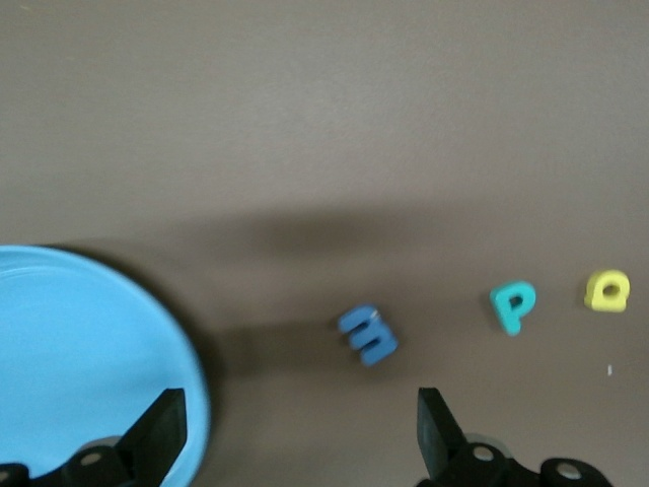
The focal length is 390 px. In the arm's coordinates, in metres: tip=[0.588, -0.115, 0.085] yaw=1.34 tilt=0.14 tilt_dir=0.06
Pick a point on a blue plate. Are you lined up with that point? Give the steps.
Blue plate: pixel (93, 349)
Going straight down, the gripper lands at: (305, 314)
Gap right in the picture ≈ -0.132 m
Gap up in the picture ≈ -0.016 m
Picture right, in the arm's axes = (cos(yaw), sin(yaw)) = (cos(1.34), sin(1.34)) = (0.229, 0.973)
Picture up, in the arm's axes = (-sin(yaw), cos(yaw)) = (-0.973, 0.229)
Move = gap right × picture right + gap up × picture up = -0.132 × (0.229, 0.973) + (-0.016) × (-0.973, 0.229) = (-0.015, -0.132) m
Target = tip + move = (0.588, -0.115) + (-0.015, -0.132) = (0.573, -0.247) m
Distance to move = √((-0.015)² + (-0.132)²) = 0.133 m
Lined up (within 0.02 m)? 0.133 ≥ 0.02, so no
